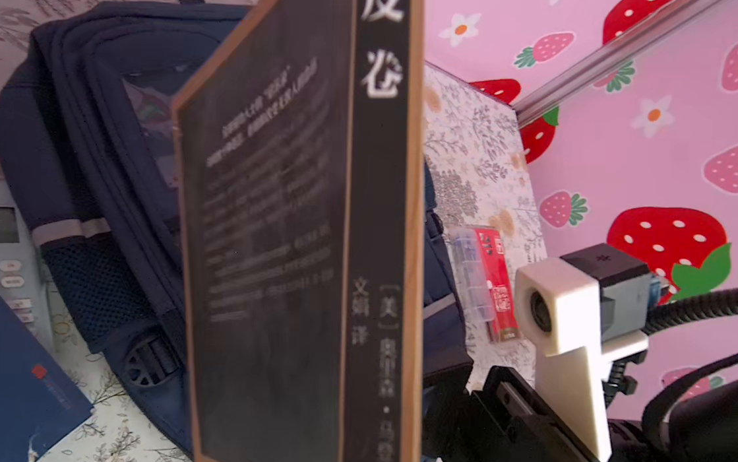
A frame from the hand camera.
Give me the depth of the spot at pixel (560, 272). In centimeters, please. 18.5 cm
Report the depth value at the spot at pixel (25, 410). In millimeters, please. 245 mm
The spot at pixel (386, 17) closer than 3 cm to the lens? Nope
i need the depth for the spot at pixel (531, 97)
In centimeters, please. 90.5 cm
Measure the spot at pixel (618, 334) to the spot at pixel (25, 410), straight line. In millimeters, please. 316 mm
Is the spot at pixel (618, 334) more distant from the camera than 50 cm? Nope
